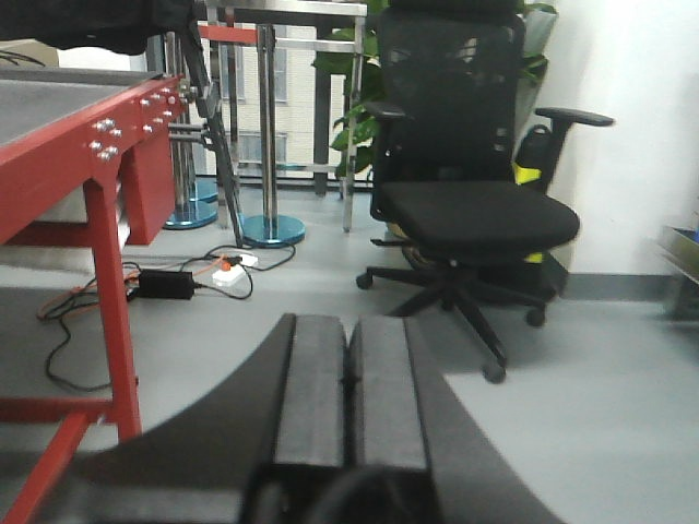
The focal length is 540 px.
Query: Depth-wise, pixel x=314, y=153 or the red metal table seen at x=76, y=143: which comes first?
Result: The red metal table seen at x=76, y=143.
